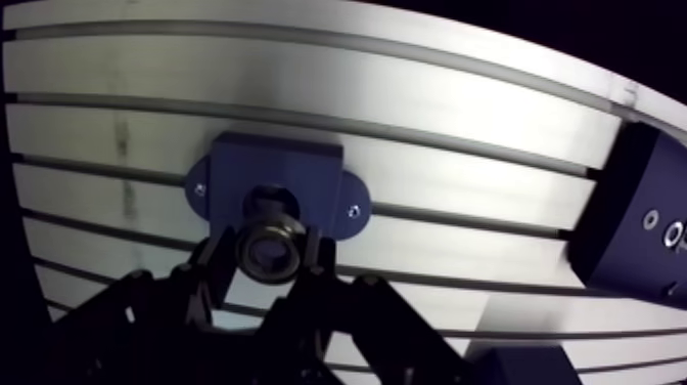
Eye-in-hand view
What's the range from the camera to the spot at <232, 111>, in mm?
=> I'd say 232 millimeters.
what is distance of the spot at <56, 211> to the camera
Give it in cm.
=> The camera is 25.6 centimeters from the spot at <56, 211>.
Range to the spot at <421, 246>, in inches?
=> It's roughly 10.3 inches from the lens.
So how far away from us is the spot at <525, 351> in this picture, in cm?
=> The camera is 29.7 centimeters from the spot at <525, 351>.
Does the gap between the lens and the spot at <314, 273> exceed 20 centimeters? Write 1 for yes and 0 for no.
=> 0
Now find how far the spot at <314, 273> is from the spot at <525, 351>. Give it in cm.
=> Straight line: 26.0 centimeters.
